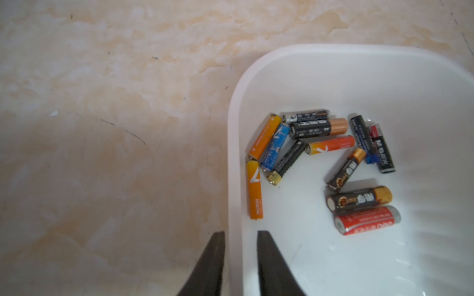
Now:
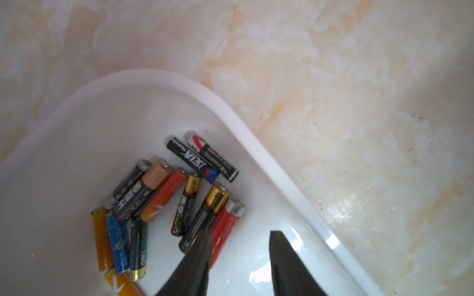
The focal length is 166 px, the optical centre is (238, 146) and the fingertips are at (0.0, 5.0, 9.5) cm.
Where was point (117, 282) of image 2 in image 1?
[258, 174]
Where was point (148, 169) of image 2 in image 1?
[334, 118]
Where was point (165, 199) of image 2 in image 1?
[332, 147]
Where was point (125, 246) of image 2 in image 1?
[279, 153]
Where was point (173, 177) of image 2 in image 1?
[347, 136]
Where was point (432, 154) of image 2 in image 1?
out of view
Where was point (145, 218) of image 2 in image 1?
[312, 148]
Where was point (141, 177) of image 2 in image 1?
[326, 119]
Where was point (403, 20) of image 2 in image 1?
out of view
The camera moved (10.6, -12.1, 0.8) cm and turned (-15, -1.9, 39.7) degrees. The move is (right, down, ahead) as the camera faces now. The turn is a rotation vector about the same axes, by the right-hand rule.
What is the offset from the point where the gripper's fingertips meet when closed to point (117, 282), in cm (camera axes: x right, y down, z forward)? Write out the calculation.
Match in image 1: (258, 174)
Lens distortion: small
Without the rotation = (258, 174) rotated by (15, 1.9, -39.7) degrees = (262, 112)
Disparity in y = 112 - 282 = -170 px
Pixels from centre = 112 - 146 = -34 px
Depth = (focal length * move down - pixels from centre * move ahead) / disparity = (166 * (-12.1) - (-34) * 0.8) / (-170) = (-2008.6 - (-27.2)) / (-170) = -1981.4 / (-170) = 11.7 cm
Right of the camera ~ -8.6 cm
Down from the camera ~ 9.0 cm
From the fingertips = (right, down, depth) - fingertips = (-8.6, 9.0, 11.7) - (0.0, 5.0, 9.5) = (-8.6, 4.0, 2.2) cm
Between the fingers? no
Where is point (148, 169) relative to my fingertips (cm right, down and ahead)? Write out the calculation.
Match in image 1: (334, 118)
Lens distortion: small
Without the rotation = (334, 118) rotated by (15, 1.9, -39.7) degrees = (292, 4)
Disparity in y = 4 - 169 = -165 px
Pixels from centre = 4 - 146 = -142 px
Depth = (focal length * move down - pixels from centre * move ahead) / disparity = (166 * (-12.1) - (-142) * 0.8) / (-165) = (-2008.6 - (-113.6)) / (-165) = -1895 / (-165) = 11.5 cm
Right of the camera = (x - centre x) * depth / focal length = (148 - 238) * 11.5 / 166 = -6.2 cm
Down from the camera = (y - centre y) * depth / focal length = (169 - 146) * 11.5 / 166 = 1.6 cm
From the fingertips = (right, down, depth) - fingertips = (-6.2, 1.6, 11.5) - (0.0, 5.0, 9.5) = (-6.2, -3.4, 2.0) cm
Between the fingers? no
